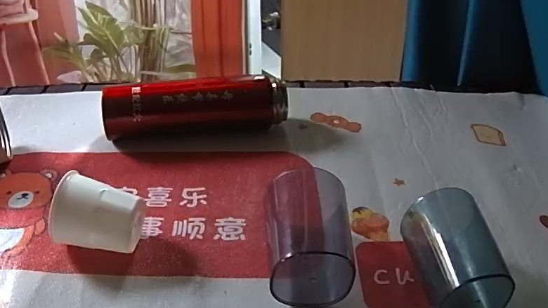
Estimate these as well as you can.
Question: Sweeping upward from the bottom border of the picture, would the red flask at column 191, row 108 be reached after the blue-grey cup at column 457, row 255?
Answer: Yes.

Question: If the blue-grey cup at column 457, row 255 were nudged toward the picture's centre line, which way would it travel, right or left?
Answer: Left.

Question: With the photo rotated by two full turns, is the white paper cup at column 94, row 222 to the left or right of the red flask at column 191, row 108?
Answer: Left.

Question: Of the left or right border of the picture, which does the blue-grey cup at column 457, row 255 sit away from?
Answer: Left.

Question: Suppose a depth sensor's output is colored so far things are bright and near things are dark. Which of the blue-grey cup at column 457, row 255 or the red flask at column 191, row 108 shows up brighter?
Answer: The red flask.

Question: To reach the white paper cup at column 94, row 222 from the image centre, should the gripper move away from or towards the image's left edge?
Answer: Towards.

